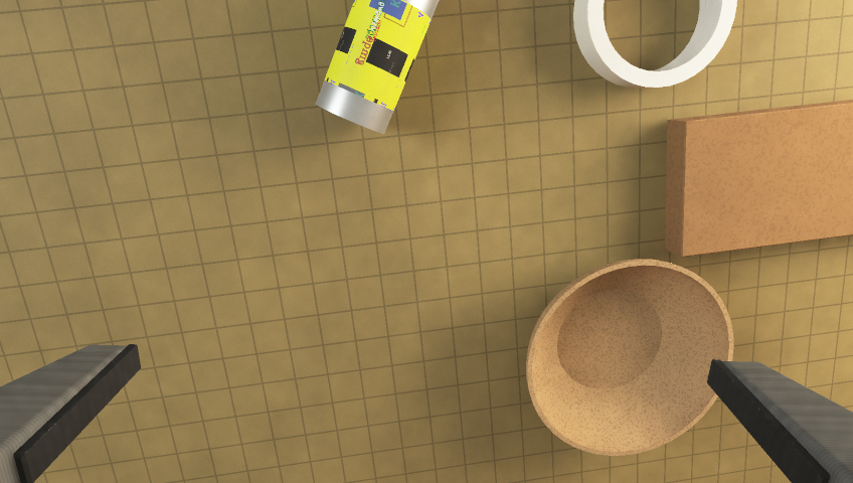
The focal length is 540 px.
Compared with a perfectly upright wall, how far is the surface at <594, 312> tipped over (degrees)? 90
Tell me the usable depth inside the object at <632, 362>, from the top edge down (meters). 0.036
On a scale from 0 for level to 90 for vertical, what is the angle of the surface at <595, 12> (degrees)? 0
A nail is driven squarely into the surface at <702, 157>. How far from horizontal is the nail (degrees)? 90
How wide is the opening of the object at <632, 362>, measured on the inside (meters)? 0.142
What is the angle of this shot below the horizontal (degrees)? 74
